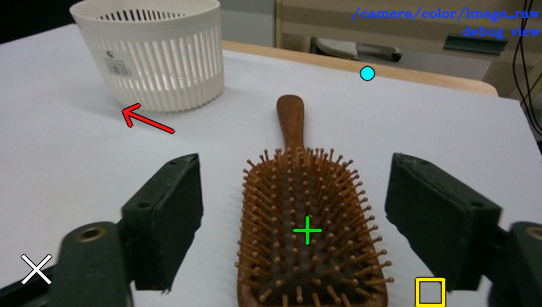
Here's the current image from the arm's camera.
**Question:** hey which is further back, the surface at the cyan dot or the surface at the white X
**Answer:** surface at the cyan dot

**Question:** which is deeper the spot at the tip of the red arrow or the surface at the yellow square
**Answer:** spot at the tip of the red arrow

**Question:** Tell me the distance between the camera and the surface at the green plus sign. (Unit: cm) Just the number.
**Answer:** 14.3

